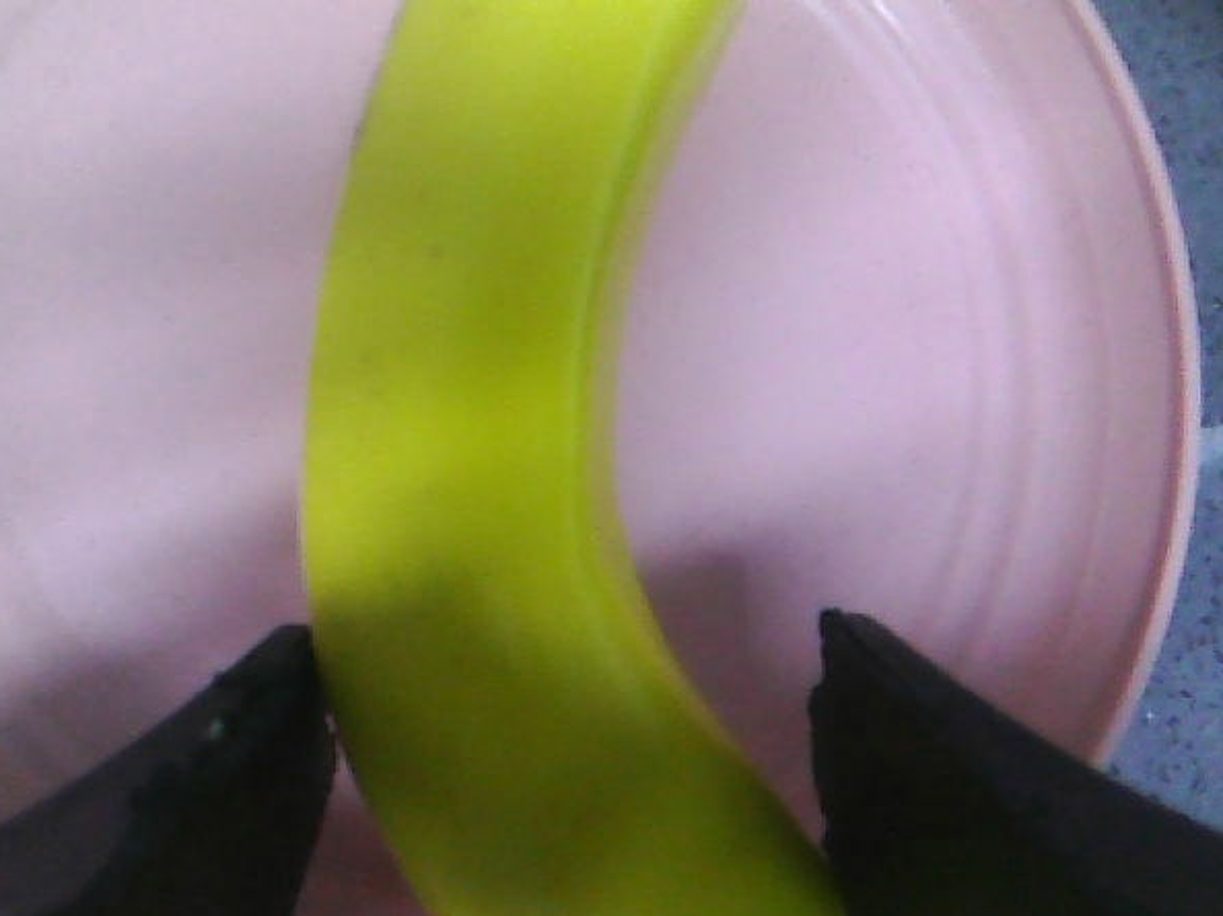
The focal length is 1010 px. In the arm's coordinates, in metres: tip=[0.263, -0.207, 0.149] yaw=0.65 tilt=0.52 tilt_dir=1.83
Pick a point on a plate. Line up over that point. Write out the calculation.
Plate: pixel (911, 348)
Spot straight below the gripper: (568, 740)
Offset right in the picture ≈ 0.060 m
Offset up in the picture ≈ 0.055 m
Picture right, in the arm's axes = (cos(yaw), sin(yaw)) = (cos(0.65), sin(0.65)) = (0.796, 0.605)
Picture up, in the arm's axes = (-sin(yaw), cos(yaw)) = (-0.605, 0.796)
Move = offset right × picture right + offset up × picture up = 0.060 × (0.796, 0.605) + 0.055 × (-0.605, 0.796) = (0.014, 0.080) m
New position = tip + move = (0.263, -0.207) + (0.014, 0.080) = (0.277, -0.127) m
Length of the move = √(0.014² + 0.080²) = 0.081 m
Lined up already (within 0.02 m)? 0.081 ≥ 0.02, so no
